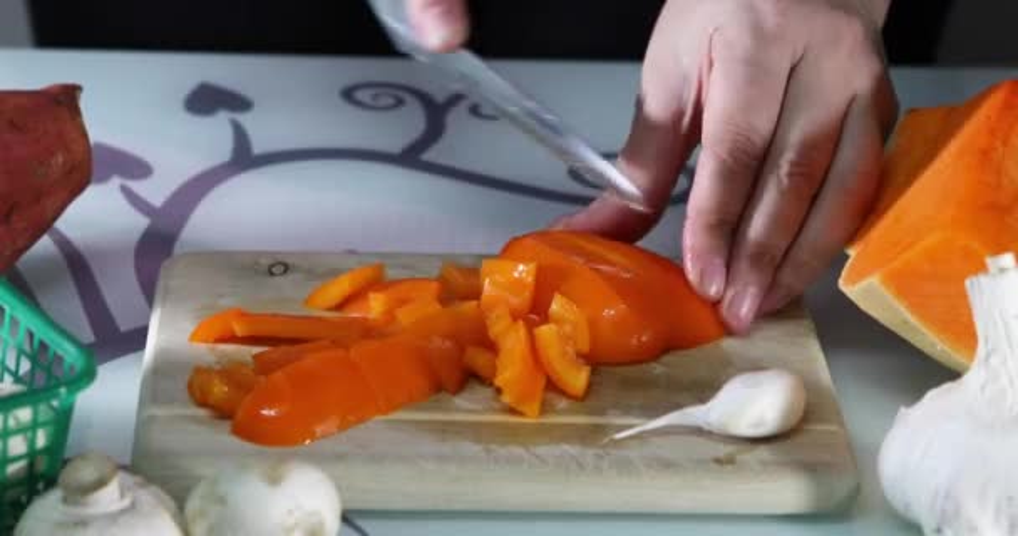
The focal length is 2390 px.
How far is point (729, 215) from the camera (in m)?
0.850
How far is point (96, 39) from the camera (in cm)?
105.5
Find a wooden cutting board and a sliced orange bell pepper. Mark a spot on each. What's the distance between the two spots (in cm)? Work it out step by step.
Wooden cutting board: at (484, 429), depth ≈ 77.3 cm
Sliced orange bell pepper: at (618, 295), depth ≈ 82.2 cm
Difference in the image plane ≈ 6.2 cm
Depth difference = 82.2 - 77.3 = 4.9 cm
Straight-line distance = sqrt(difference in the image plane^2 + depth difference^2) = sqrt(6.2^2 + 4.9^2) = 7.9 cm
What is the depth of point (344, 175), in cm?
95.3
